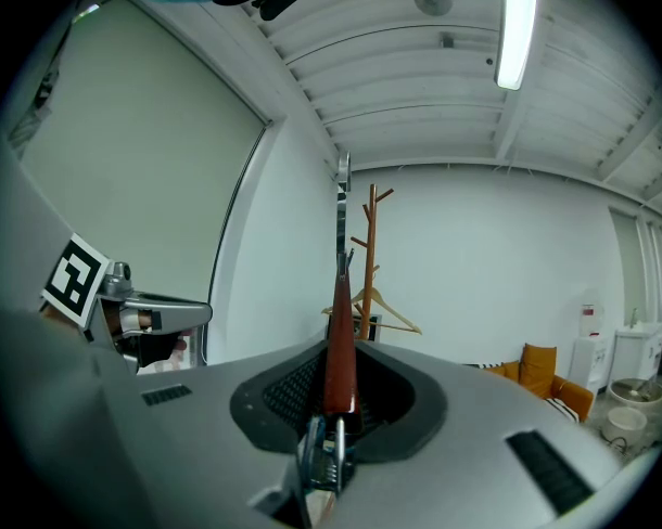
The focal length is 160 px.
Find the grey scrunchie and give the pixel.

Grey scrunchie not visible

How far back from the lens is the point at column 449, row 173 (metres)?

~1.46 m

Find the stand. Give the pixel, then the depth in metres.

column 370, row 252, 0.66 m

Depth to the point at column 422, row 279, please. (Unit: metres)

~1.39 m

